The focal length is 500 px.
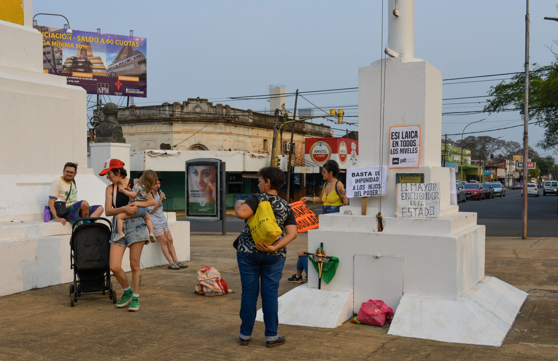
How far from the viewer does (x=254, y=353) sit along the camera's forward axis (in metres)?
4.46

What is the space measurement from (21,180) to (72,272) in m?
1.93

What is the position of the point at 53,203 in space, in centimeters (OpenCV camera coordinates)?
(-339, 35, 753)

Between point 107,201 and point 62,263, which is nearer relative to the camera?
point 107,201

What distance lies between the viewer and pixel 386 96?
19.6ft

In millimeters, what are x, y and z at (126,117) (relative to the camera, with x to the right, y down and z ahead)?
(-11008, -4573, 36094)

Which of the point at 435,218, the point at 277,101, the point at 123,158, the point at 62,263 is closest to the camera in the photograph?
the point at 435,218

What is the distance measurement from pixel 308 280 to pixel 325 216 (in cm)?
79

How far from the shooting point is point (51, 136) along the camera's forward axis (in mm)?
9078

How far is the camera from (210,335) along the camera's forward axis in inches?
196

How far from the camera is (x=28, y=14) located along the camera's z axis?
948 cm

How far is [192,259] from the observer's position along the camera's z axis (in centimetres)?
1009

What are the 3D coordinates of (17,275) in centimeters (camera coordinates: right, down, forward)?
(-358, 130, 686)

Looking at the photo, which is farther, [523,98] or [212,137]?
[212,137]

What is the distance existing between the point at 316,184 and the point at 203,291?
113 feet

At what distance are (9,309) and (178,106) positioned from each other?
2942 cm

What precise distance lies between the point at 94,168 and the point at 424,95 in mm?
11329

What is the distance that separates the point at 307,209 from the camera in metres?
7.85

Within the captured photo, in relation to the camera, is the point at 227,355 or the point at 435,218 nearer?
the point at 227,355

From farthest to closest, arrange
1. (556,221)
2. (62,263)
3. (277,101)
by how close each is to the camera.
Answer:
(277,101) → (556,221) → (62,263)

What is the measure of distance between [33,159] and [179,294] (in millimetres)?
3953

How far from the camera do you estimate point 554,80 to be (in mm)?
24922

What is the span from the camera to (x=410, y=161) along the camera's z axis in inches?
230
